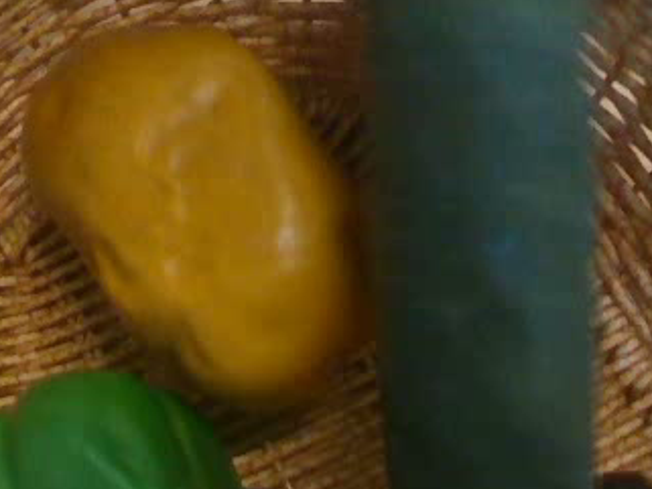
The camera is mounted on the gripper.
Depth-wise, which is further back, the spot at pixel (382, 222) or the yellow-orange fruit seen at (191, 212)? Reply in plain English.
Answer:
The yellow-orange fruit seen at (191, 212) sits farther back.
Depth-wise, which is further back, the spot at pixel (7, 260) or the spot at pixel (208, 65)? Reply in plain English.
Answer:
The spot at pixel (7, 260) sits farther back.
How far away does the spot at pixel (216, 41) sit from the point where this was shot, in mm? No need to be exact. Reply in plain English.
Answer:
The spot at pixel (216, 41) sits about 242 mm away.
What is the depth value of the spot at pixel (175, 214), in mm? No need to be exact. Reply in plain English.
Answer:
Depth: 228 mm.
